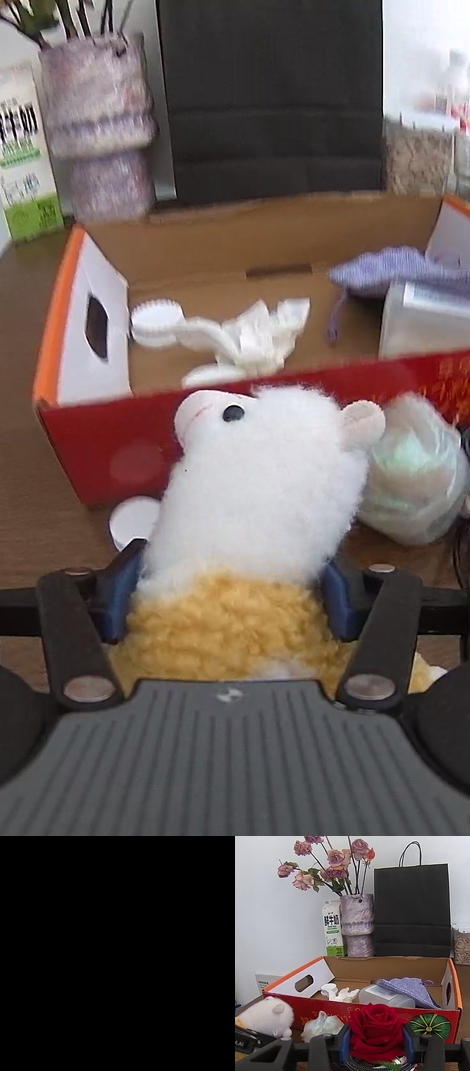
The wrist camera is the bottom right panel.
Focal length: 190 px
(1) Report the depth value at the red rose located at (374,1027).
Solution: Its depth is about 4.5 inches.
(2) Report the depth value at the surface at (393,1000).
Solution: Its depth is about 9.4 inches.
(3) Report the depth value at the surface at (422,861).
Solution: Its depth is about 23.8 inches.
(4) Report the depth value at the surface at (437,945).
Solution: Its depth is about 21.6 inches.
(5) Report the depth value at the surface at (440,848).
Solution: Its depth is about 22.0 inches.
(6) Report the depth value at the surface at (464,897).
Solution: Its depth is about 22.3 inches.
